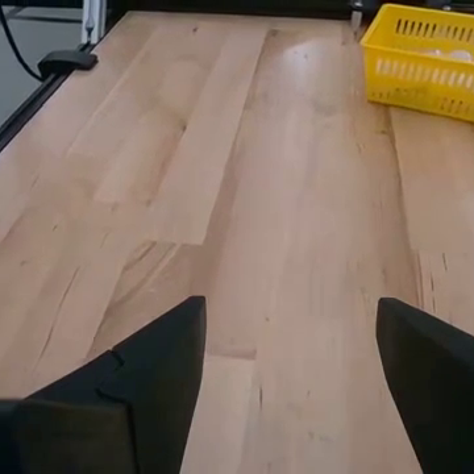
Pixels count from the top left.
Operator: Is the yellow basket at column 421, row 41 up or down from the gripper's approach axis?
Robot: up
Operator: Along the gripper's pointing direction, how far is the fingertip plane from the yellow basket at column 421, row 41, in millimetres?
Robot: 392 mm
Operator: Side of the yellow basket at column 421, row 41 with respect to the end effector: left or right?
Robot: right
